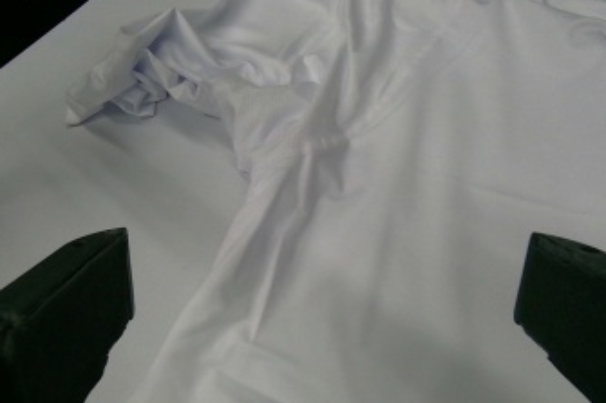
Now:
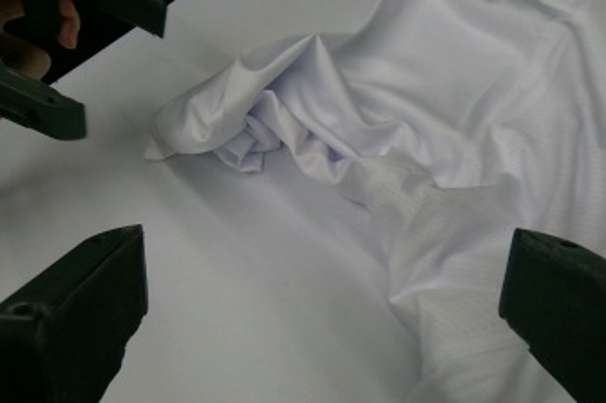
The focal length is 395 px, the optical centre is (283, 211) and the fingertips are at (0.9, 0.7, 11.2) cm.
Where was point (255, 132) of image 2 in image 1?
[145, 85]
